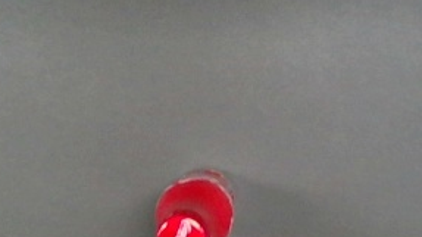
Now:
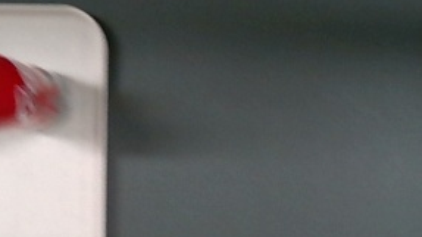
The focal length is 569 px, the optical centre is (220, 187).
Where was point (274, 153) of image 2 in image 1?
[71, 43]
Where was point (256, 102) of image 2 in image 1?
out of view
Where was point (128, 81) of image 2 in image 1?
out of view
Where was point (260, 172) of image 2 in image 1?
[60, 64]
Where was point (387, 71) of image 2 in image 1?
out of view
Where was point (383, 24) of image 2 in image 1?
out of view
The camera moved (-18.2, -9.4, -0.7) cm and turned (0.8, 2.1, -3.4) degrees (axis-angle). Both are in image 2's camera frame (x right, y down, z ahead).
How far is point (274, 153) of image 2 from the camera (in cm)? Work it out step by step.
In image 1: (71, 43)
Lens distortion: small
Corrected for the turn = (71, 43) rotated by (-0.8, -2.1, 3.4) degrees = (58, 41)
Parallax in x = 58 - 274 = -216 px
Pixels from centre = 58 - 220 = -162 px
Depth = (focal length * move right - pixels from centre * move ahead) / parallax = (569 * (-18.2) - (-162) * (-0.7)) / (-216) = (-10355.8 - 113.4) / (-216) = -10469.2 / (-216) = 48.5 cm
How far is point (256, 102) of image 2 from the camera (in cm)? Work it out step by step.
In image 1: out of view, so can't triangulate
Depth ~ 47.7 cm
